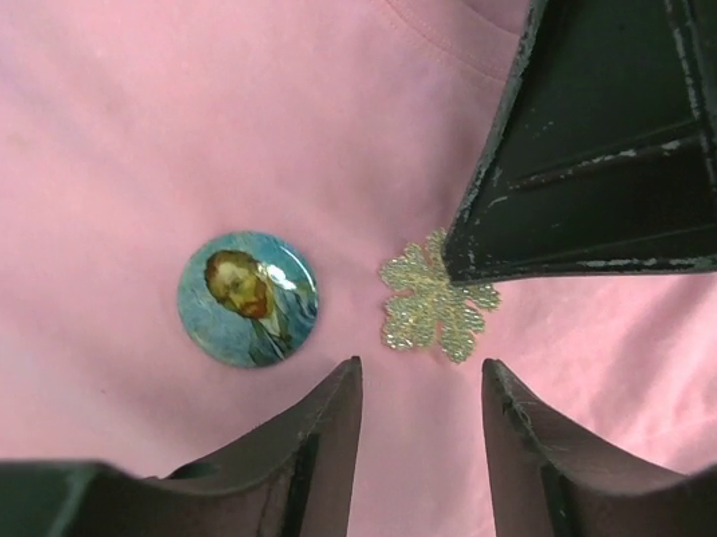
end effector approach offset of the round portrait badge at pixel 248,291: 3 cm
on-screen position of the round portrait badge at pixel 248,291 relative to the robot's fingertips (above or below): above
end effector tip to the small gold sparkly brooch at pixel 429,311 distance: 3 cm
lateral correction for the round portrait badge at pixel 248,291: left
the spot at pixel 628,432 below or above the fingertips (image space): below
